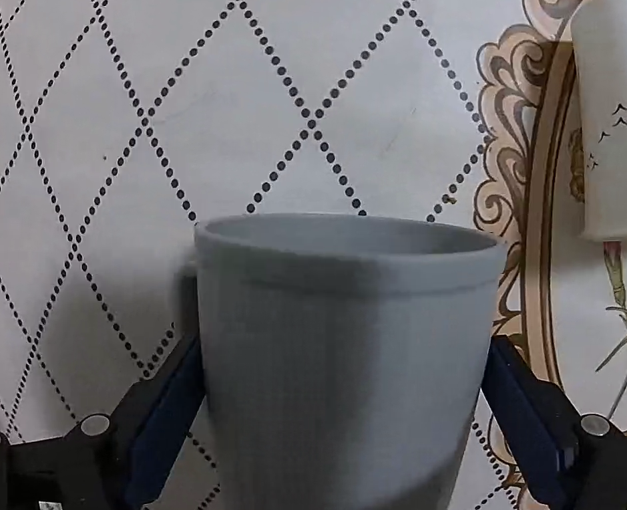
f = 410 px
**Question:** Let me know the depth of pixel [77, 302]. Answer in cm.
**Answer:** About 16.7 centimetres.

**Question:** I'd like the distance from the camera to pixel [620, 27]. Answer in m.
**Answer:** About 0.096 metres.

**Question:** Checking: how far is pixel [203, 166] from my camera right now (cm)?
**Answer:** About 15.5 centimetres.

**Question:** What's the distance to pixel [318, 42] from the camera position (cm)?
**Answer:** About 14.5 centimetres.

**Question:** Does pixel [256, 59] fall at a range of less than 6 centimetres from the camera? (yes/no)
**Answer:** No.

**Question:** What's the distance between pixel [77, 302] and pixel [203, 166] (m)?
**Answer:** About 0.088 metres.

